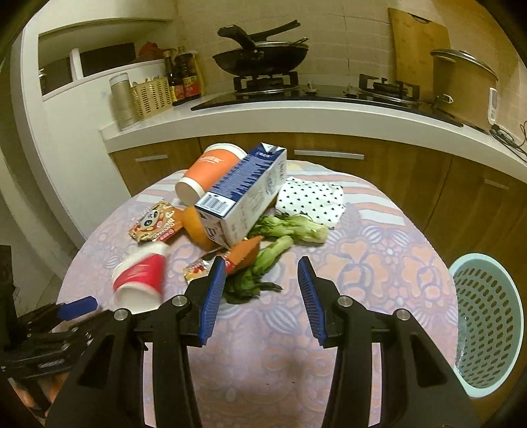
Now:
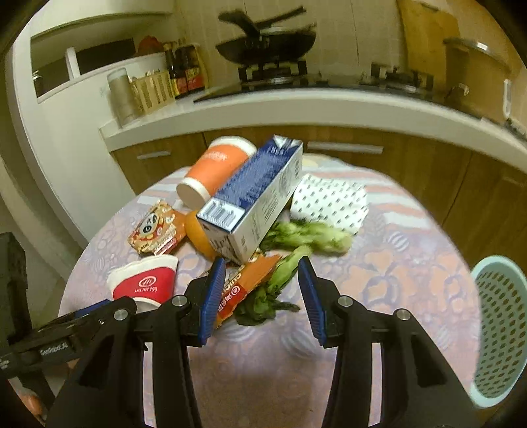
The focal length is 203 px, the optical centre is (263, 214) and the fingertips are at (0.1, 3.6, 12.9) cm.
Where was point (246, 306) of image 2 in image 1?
[234, 285]
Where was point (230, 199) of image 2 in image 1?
[222, 193]
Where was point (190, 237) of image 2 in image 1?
[187, 228]
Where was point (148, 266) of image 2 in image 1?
[146, 254]
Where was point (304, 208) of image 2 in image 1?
[287, 205]
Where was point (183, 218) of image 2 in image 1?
[181, 213]
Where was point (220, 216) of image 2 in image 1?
[214, 205]
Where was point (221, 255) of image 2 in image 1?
[215, 243]
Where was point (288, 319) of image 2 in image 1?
[271, 299]
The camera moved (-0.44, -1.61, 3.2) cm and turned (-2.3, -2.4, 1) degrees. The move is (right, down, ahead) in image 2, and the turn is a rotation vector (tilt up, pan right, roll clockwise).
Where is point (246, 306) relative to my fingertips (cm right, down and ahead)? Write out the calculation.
Match in image 1: (234, 285)
Lens distortion: too large to triangulate
Depth: about 15.3 cm
Right of the camera: about -1.4 cm
Down from the camera: about 7.5 cm
From the fingertips = (right, down, depth) - fingertips = (-1.4, 7.5, 15.3) - (0.1, 3.6, 12.9) = (-1.5, 3.9, 2.4) cm
Would closing now pinch that exact spot? no
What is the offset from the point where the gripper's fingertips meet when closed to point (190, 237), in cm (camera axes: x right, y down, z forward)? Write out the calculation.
Match in image 1: (187, 228)
Lens distortion: small
Without the rotation = (187, 228) rotated by (2.3, 2.4, -1) degrees = (197, 221)
Parallax in y = 221 - 237 = -16 px
Pixels from centre = 221 - 214 = 7 px
Depth = (focal length * move down - pixels from centre * move ahead) / parallax = (203 * (-1.61) - 7 * 3.2) / (-16) = (-326.83 - 22.4) / (-16) = -349.23 / (-16) = 21.8 cm
Right of the camera: about -8.2 cm
Down from the camera: about 2.6 cm
From the fingertips = (right, down, depth) - fingertips = (-8.2, 2.6, 21.8) - (0.1, 3.6, 12.9) = (-8.3, -1.0, 8.9) cm
Would closing now pinch that exact spot? no
